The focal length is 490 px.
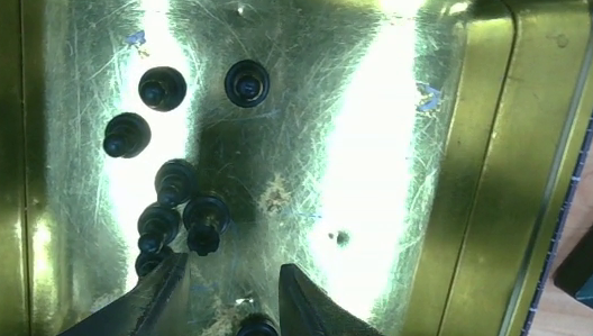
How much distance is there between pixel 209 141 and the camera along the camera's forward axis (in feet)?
0.57

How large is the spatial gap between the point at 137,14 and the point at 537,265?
147 millimetres

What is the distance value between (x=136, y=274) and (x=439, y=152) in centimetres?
12.0

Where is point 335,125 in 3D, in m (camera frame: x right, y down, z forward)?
(0.013, -0.015, 0.179)

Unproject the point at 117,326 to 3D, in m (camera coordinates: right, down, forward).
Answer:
(-0.033, 0.029, 0.084)

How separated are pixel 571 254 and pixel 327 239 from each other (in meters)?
0.10

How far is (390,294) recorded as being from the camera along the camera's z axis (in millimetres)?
197

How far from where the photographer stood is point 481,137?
18.6 cm

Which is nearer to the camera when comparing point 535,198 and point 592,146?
point 535,198

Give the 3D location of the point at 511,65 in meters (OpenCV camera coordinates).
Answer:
(0.073, -0.035, 0.181)

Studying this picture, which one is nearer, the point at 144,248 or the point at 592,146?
the point at 144,248

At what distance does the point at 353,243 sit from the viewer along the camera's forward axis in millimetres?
190

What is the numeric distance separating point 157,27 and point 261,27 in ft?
0.12

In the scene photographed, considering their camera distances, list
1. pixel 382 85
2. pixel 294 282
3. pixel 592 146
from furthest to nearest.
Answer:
pixel 592 146
pixel 382 85
pixel 294 282

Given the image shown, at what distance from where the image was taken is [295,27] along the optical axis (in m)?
0.17

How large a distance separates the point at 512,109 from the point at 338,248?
0.08m

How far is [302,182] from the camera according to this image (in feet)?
0.60

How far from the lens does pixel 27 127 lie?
0.542 ft

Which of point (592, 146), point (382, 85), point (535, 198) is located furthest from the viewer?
point (592, 146)

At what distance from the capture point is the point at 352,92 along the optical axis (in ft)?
0.58

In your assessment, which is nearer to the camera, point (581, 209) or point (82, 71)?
point (82, 71)

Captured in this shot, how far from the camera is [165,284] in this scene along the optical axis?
0.364 ft

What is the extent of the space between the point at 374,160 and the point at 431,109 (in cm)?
2.6
